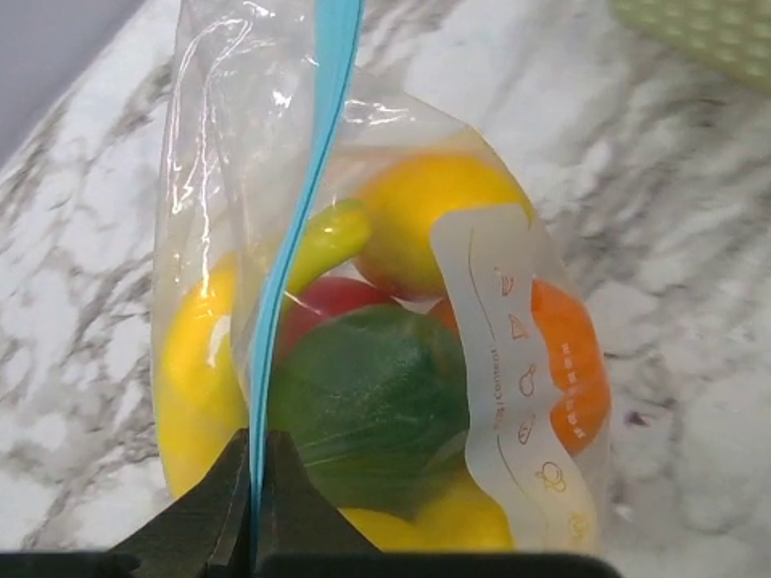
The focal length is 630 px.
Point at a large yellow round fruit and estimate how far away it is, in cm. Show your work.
Pixel: (425, 185)
Edge pixels: (363, 275), (490, 164)
Size in the image = sqrt((490 - 363)**2 + (275 - 164)**2) = 169 px
True size ~ 5.4 cm
Depth = focal length * true size / size in the image = 630 * 5.4 / 169 = 20.1 cm
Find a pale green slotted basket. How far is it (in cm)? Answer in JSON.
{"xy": [733, 16], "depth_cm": 27.5}
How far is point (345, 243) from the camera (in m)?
0.185
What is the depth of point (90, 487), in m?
0.483
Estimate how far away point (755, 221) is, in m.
0.304
